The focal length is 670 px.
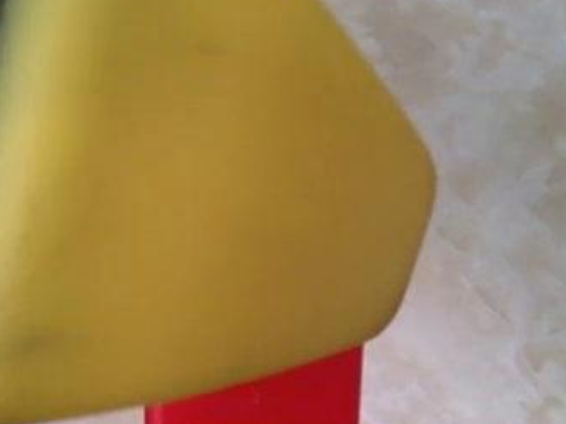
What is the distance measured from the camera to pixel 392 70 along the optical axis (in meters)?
0.404

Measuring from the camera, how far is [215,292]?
46 mm

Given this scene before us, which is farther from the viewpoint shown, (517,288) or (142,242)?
(517,288)

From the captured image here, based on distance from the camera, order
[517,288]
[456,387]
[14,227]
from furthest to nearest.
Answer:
[517,288], [456,387], [14,227]

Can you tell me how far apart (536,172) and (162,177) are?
0.360 metres

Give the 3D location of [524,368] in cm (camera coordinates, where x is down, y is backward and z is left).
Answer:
(7.6, -32.6, -11.6)

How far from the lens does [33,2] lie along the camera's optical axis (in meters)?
0.037

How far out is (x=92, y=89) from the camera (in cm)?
3.8

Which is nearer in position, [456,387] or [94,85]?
[94,85]

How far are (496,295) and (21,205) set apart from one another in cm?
33.2

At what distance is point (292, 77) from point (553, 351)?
31.9 cm

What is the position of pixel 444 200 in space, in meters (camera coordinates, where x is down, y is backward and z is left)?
(-0.005, -0.367, -0.085)

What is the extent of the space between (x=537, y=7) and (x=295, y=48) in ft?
1.357

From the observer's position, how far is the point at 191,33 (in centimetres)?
4.2

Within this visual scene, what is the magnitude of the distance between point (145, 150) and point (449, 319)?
0.316 meters

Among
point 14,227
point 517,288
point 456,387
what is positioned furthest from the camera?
point 517,288

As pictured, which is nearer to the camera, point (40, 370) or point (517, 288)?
point (40, 370)

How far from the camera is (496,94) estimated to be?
1.295 feet

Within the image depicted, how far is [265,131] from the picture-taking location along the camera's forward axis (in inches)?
1.86

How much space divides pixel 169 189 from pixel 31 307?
0.44 inches

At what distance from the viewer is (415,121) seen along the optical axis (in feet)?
1.275

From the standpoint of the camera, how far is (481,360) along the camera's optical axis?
329mm

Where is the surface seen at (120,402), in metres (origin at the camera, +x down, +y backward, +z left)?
(0.012, -0.042, 0.011)
